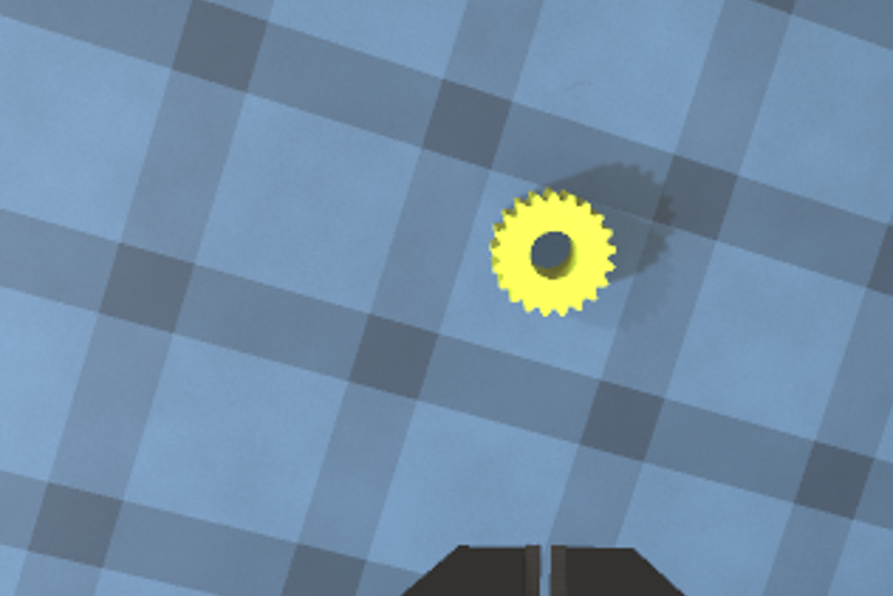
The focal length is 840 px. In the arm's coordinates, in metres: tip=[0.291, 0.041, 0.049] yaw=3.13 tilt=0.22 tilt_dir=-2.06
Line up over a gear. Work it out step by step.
Gear: at (563, 275)
Where the gripper would land: (502, 323)
Error right in the image ≈ 0.013 m
Error up in the image ≈ 0.015 m
Image right, in the arm's axes = (cos(yaw), sin(yaw)) = (cos(3.13), sin(3.13)) = (-1.000, 0.012)
Image up, in the arm's axes = (-sin(yaw), cos(yaw)) = (-0.012, -1.000)
Move = error right · image right + error up · image up = 0.013 · (-1.000, 0.012) + 0.015 · (-0.012, -1.000) = (-0.013, -0.015) m
Goal = tip + move = (0.291, 0.041) + (-0.013, -0.015) = (0.278, 0.026) m
Distance to move = √((-0.013)² + (-0.015)²) = 0.01985 m
Lined up before moving (within 0.02 m)? 0.01985 < 0.02, so yes
